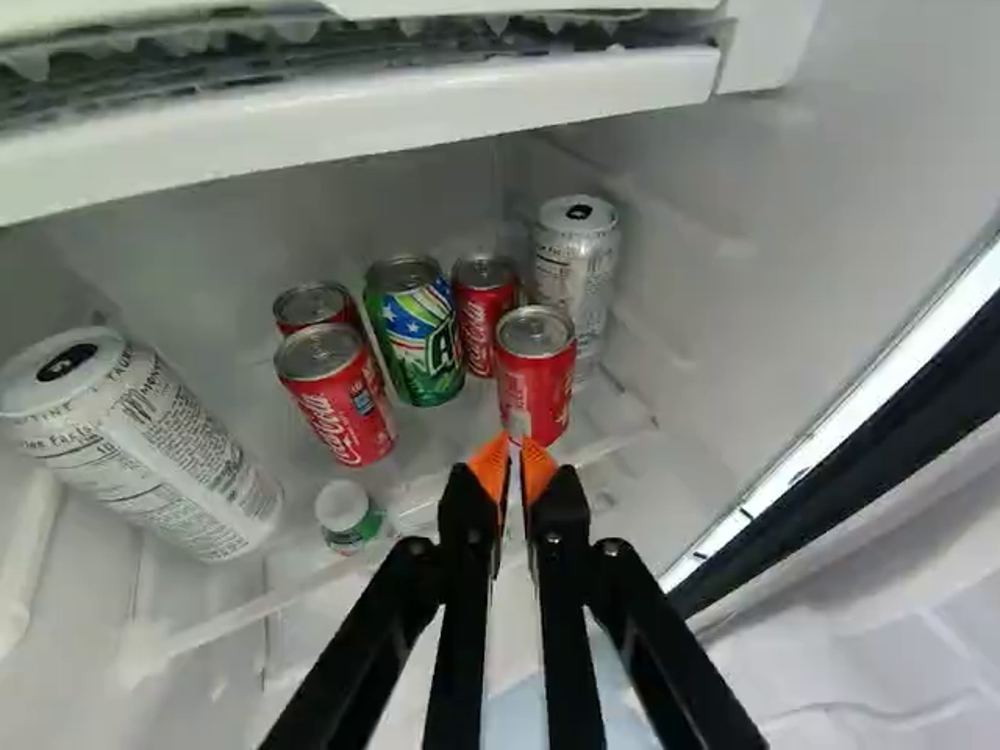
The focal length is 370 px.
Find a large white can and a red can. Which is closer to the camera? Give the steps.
Large white can: pixel (150, 444), depth ≈ 17.1 cm
Red can: pixel (535, 383), depth ≈ 25.0 cm
Comparison: 17.1 < 25.0
Answer: large white can
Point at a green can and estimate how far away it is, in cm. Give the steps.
Position in the image: (419, 341)
Endpoints: (397, 257), (435, 405)
Apparent size = sqrt((435 - 397)^2 + (405 - 257)^2) = 153 px
True size ≈ 12.1 cm
Depth = focal length * true size / apparent size = 370 * 12.1 / 153 = 29.3 cm
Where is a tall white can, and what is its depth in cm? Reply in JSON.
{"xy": [577, 272], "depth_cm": 25.3}
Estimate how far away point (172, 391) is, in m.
0.18
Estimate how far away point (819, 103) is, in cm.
14.6
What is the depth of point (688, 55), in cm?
12.8
